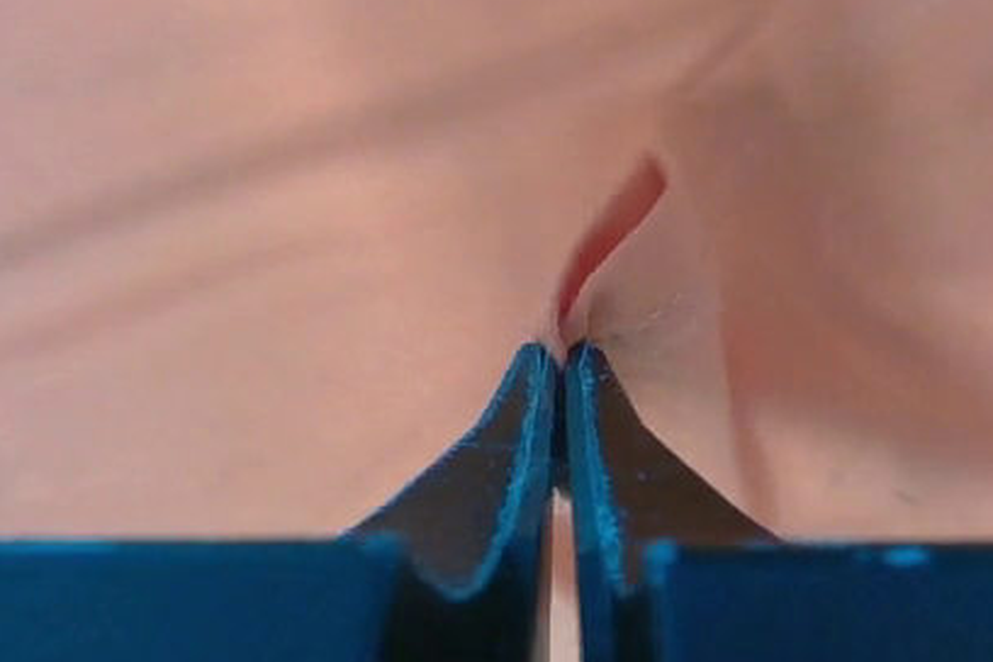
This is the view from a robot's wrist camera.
> Distance the end effector must still advance to draw level with the cloth at pixel (229, 110) in cm? Leave out the unit.
7.9
> Horizontally speaking, is the cloth at pixel (229, 110) right of the tool tip?
no
